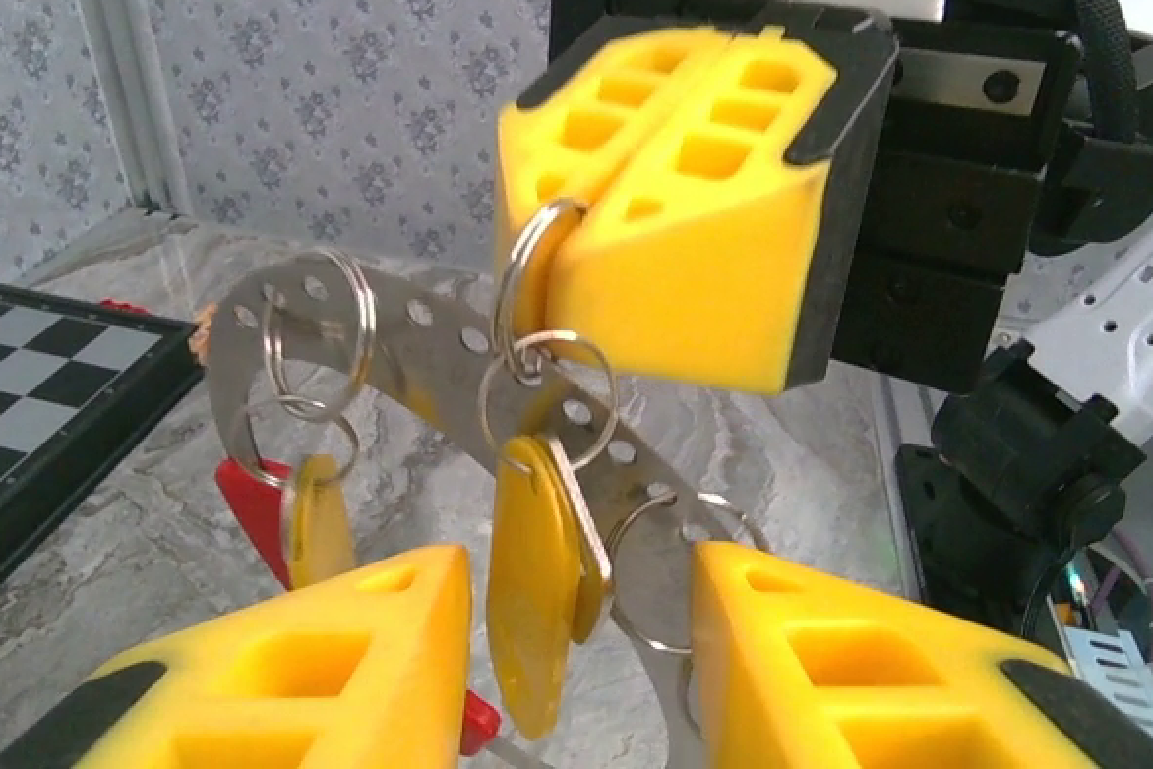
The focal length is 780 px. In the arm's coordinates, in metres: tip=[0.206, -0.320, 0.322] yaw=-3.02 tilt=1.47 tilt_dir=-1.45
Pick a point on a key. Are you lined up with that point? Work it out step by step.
Key: at (532, 581)
Where the gripper would land, going straight down: (572, 645)
Offset right in the image ≈ -0.005 m
Offset up in the image ≈ 0.008 m
Image right, in the arm's axes = (cos(yaw), sin(yaw)) = (cos(-3.02), sin(-3.02)) = (-0.993, -0.121)
Image up, in the arm's axes = (-sin(yaw), cos(yaw)) = (0.121, -0.993)
Move = offset right × image right + offset up × image up = -0.005 × (-0.993, -0.121) + 0.008 × (0.121, -0.993) = (0.006, -0.007) m
Goal = tip + move = (0.206, -0.320) + (0.006, -0.007) = (0.212, -0.327) m
Length of the move = √(0.006² + (-0.007)²) = 0.009 m
Lined up (within 0.02 m)? 0.009 < 0.02, so yes
